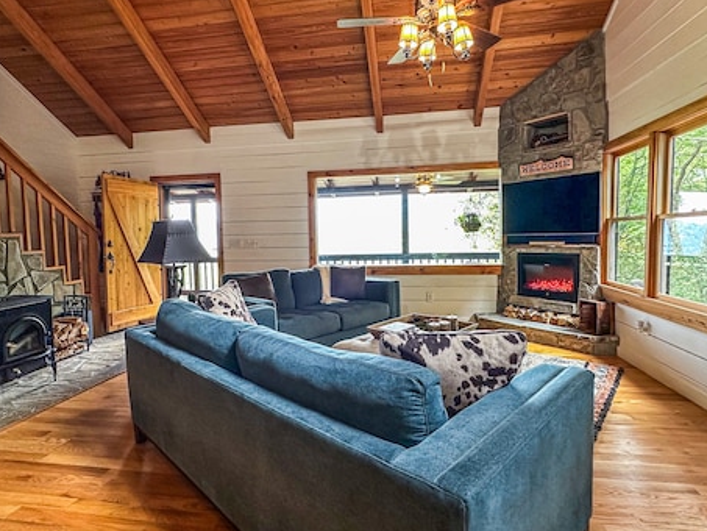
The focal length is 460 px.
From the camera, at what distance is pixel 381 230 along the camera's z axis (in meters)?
8.37

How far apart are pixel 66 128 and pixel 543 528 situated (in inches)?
295

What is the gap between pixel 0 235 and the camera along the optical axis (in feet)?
14.0

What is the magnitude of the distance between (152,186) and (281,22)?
3122 millimetres

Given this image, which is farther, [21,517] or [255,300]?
[255,300]

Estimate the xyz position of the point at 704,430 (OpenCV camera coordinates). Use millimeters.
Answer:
(2159, 1010, 2874)

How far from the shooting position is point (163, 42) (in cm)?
499

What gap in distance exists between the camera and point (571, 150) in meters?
4.98

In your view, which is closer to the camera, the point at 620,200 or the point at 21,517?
the point at 21,517

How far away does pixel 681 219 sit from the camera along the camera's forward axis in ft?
11.7

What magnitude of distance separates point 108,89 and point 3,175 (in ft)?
5.57

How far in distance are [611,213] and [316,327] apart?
10.4ft

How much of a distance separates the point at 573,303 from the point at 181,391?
14.2ft

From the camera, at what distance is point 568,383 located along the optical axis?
161 centimetres

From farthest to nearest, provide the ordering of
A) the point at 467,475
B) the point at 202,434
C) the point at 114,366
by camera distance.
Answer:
the point at 114,366
the point at 202,434
the point at 467,475

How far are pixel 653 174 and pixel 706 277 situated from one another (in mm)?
983

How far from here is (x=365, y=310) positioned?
4.84 metres

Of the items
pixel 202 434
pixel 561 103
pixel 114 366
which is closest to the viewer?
pixel 202 434

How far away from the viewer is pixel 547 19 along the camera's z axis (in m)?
4.54

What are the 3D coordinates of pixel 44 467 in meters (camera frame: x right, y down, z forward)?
(-1.67, 1.09, 2.46)

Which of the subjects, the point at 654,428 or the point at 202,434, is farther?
the point at 654,428

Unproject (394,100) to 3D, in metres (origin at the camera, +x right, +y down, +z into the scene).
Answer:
(0.51, -2.10, 5.76)

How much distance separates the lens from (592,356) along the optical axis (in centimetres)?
449
